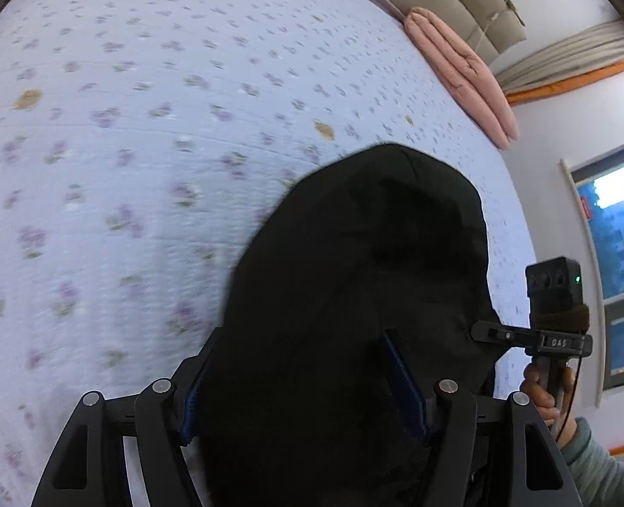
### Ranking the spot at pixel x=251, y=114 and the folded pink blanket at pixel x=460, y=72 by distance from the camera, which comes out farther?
Comparing how far the spot at pixel x=251, y=114 and the folded pink blanket at pixel x=460, y=72 are from the camera, the farther is the folded pink blanket at pixel x=460, y=72.

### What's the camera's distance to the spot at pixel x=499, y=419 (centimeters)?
Relative to the camera, the spot at pixel x=499, y=419 sits at a depth of 5.2 cm.

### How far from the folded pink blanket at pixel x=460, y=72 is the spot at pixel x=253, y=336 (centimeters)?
Taking depth into account, the spot at pixel x=253, y=336 and the folded pink blanket at pixel x=460, y=72 are 106.6 cm apart.

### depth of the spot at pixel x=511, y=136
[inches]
Looking through the camera, the spot at pixel x=511, y=136 is about 36.9 in away.

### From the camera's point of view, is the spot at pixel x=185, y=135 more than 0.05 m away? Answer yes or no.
Yes.

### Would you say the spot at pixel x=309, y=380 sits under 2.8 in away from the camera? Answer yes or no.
No.

